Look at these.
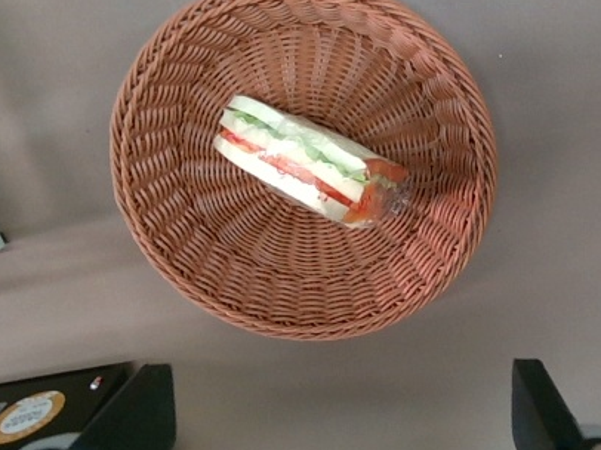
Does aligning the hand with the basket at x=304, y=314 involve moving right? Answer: No
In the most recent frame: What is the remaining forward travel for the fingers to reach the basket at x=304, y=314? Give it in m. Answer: The along-axis distance from the fingertips to the basket at x=304, y=314 works out to 0.311 m.
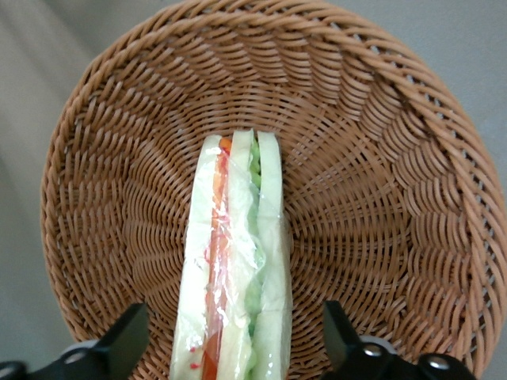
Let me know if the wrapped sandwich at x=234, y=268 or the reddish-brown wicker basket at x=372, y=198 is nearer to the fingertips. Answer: If you compare the wrapped sandwich at x=234, y=268 and the reddish-brown wicker basket at x=372, y=198, the one nearest the gripper jaws is the wrapped sandwich.
